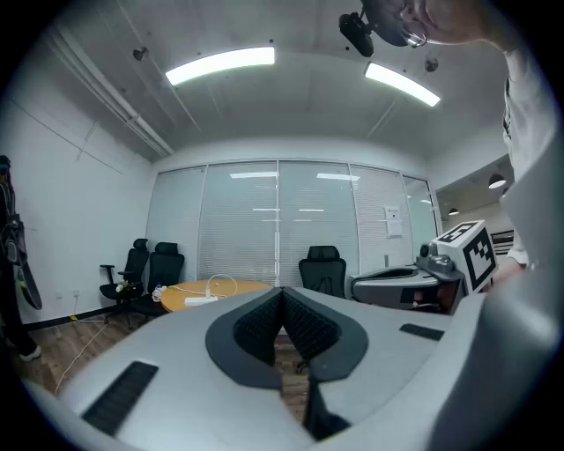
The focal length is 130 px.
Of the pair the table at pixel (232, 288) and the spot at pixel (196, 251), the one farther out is the spot at pixel (196, 251).
